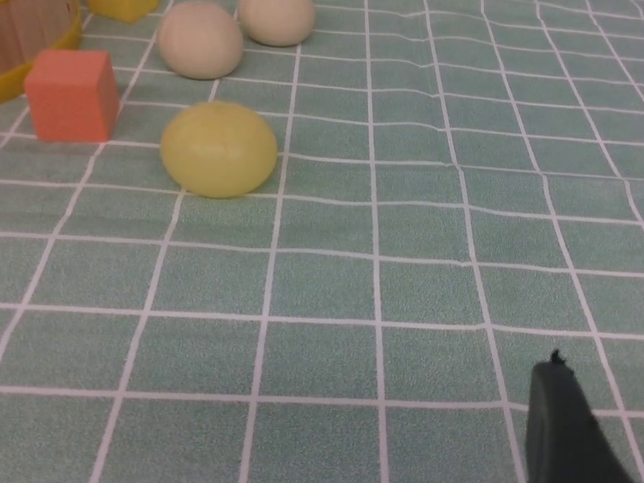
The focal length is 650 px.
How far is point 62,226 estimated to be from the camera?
12.25 inches

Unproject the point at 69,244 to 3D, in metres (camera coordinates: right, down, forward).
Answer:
(-0.113, 0.002, 0.302)

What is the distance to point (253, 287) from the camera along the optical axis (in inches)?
11.23

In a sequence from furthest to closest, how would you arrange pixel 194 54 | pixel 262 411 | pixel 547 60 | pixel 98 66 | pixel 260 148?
pixel 547 60 → pixel 194 54 → pixel 98 66 → pixel 260 148 → pixel 262 411

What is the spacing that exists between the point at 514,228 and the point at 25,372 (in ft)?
0.738

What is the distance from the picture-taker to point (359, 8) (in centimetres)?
50.3

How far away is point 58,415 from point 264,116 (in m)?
0.212

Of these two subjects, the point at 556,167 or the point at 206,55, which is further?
the point at 206,55

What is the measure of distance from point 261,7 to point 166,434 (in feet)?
1.008

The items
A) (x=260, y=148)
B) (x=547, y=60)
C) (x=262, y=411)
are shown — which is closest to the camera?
(x=262, y=411)

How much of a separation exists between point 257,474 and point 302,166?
0.585 ft

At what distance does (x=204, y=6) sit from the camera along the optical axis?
1.347 ft

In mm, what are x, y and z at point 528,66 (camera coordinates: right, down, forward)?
(145, -123, 448)

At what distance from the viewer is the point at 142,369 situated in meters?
0.253

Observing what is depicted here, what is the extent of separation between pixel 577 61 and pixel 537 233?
0.202m

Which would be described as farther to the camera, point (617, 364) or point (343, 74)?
point (343, 74)

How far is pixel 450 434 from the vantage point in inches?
9.20

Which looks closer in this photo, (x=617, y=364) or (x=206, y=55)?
(x=617, y=364)

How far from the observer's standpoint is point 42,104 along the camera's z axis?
1.127 ft

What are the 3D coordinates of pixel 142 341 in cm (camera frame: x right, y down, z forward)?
(-7.1, 4.0, 26.2)

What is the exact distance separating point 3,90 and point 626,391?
0.357 meters

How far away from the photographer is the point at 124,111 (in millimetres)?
384

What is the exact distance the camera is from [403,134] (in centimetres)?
38.0
